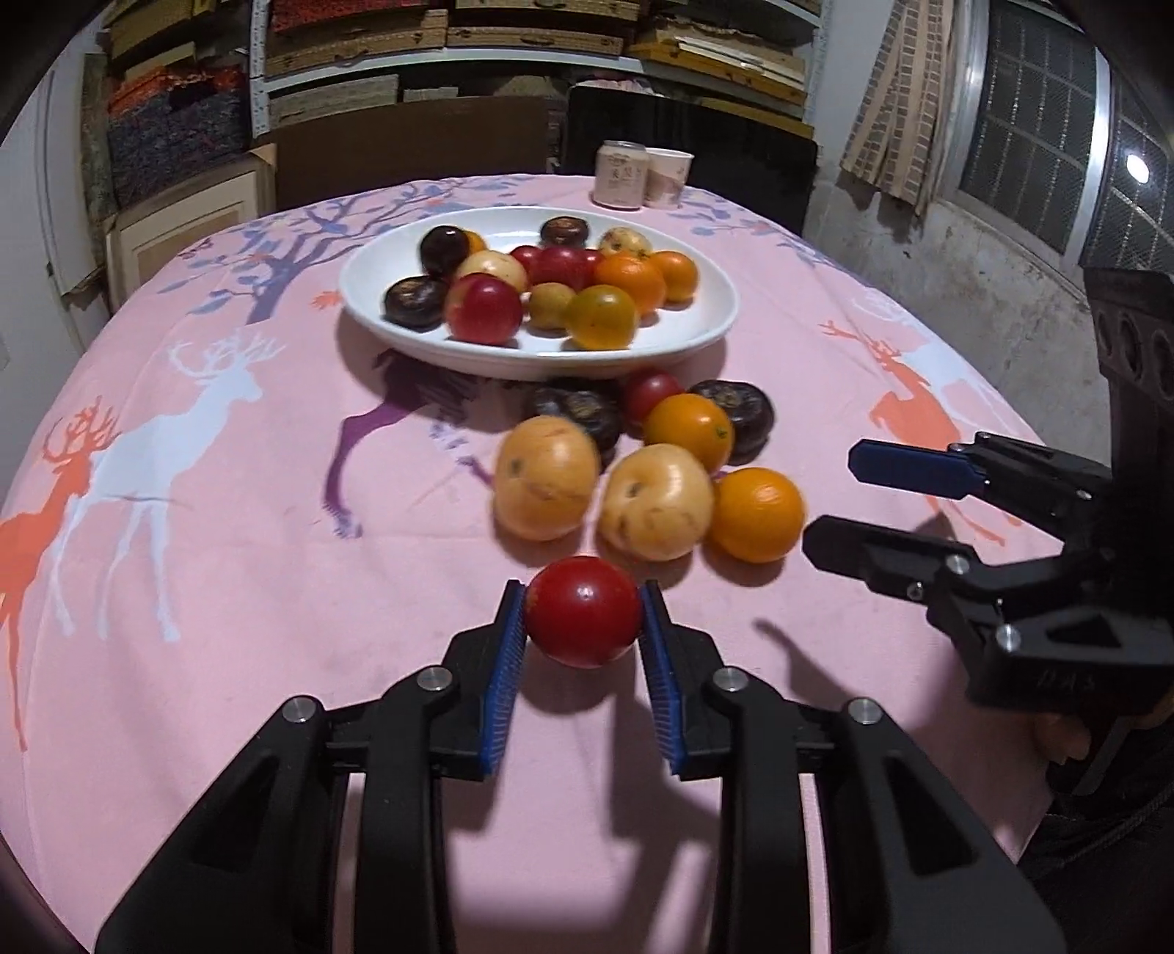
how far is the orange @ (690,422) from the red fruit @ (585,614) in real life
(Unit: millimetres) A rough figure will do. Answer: 94 mm
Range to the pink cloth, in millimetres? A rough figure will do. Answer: 133 mm
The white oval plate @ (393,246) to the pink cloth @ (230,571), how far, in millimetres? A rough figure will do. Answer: 254 mm
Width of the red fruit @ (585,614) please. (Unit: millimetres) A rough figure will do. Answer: 29 mm
